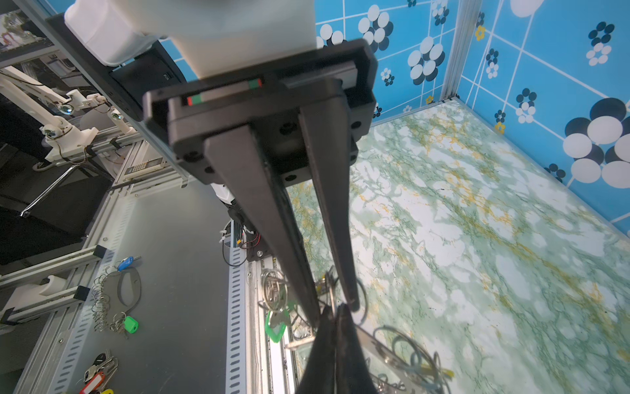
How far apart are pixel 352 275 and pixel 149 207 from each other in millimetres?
875

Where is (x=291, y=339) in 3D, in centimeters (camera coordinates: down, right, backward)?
(28.0, -8.4, -44.2)

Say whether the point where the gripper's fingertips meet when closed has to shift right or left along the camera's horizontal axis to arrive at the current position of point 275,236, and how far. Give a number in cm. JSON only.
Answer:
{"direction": "left", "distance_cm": 2.3}

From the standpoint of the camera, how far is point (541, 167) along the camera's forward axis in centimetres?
59.6

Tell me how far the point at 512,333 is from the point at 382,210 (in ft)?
1.08

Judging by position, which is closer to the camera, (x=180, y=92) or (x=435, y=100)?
(x=180, y=92)

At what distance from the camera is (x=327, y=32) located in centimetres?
62.2

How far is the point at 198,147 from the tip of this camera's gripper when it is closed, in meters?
0.09

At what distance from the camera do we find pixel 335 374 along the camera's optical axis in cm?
6.0

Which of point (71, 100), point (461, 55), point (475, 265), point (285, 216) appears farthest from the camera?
point (71, 100)

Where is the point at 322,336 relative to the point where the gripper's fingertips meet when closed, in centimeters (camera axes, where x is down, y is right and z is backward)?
(-0.5, -0.2, 2.1)

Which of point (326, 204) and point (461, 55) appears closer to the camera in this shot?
point (326, 204)

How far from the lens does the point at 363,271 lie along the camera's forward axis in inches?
19.64

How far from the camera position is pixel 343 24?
2.031 ft

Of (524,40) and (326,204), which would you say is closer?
(326,204)

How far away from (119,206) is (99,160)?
1.592ft

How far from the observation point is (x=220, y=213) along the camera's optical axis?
66.1 centimetres

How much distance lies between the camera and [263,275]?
0.53 m

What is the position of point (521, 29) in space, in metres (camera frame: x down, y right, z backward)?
(-0.391, 0.484, -0.568)

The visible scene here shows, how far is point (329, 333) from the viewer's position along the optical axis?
7.4cm

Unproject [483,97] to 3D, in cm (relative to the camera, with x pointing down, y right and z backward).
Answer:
(-29.0, 49.6, -73.2)

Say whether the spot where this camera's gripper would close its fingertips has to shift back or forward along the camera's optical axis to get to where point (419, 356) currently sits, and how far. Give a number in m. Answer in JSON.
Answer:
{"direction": "forward", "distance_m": 0.301}

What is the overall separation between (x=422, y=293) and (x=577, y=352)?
245 mm

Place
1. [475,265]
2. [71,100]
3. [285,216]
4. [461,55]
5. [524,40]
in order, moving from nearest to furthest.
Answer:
[285,216]
[475,265]
[524,40]
[461,55]
[71,100]

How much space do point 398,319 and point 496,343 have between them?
0.541 feet

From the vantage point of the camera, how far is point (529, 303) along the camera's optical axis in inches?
16.31

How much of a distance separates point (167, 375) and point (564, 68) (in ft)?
3.46
